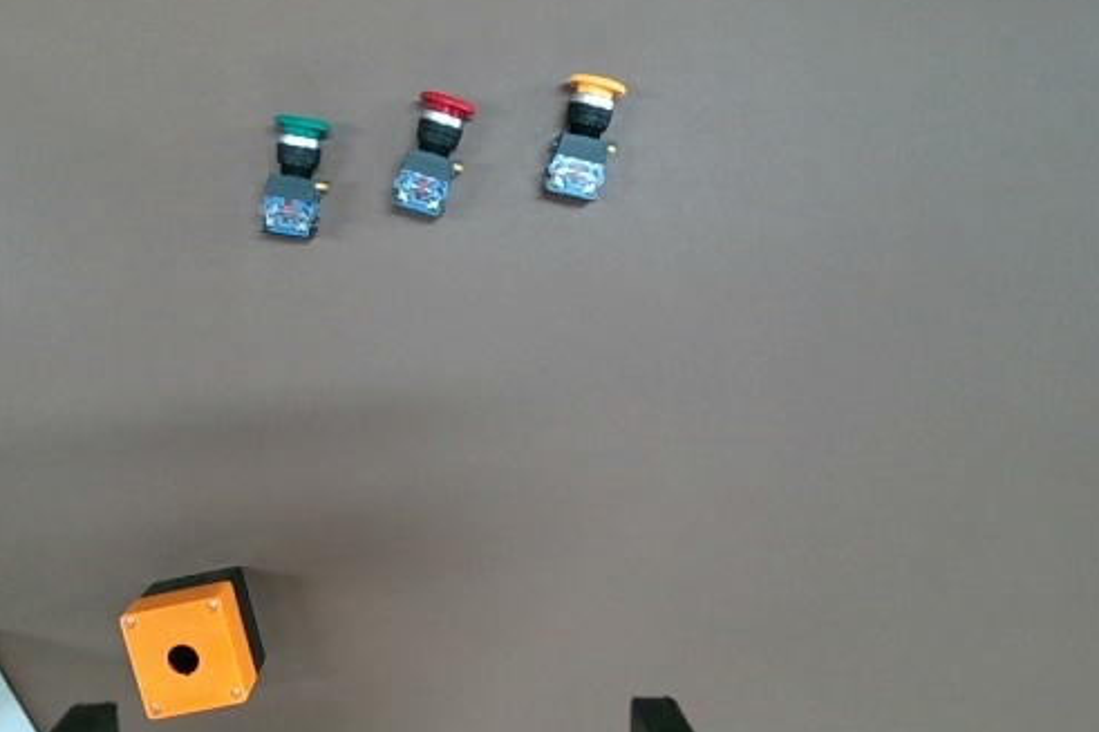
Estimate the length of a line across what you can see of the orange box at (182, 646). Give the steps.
Physical size ≈ 8.9 cm
Opposite edges: (131, 657), (258, 630)
Size in the image = √((258 − 131)² + (657 − 630)²) = 130 px
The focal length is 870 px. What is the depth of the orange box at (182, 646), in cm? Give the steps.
Distance from the camera = focal length × physical size / size in the image = 870 × 8.9 / 130 = 59.6 cm
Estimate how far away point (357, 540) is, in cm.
63.9
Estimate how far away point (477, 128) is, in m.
0.590
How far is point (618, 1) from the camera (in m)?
0.574
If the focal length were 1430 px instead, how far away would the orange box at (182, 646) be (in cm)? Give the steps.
Distance from the camera = focal length × physical size / size in the image = 1430 × 8.9 / 130 = 97.9 cm
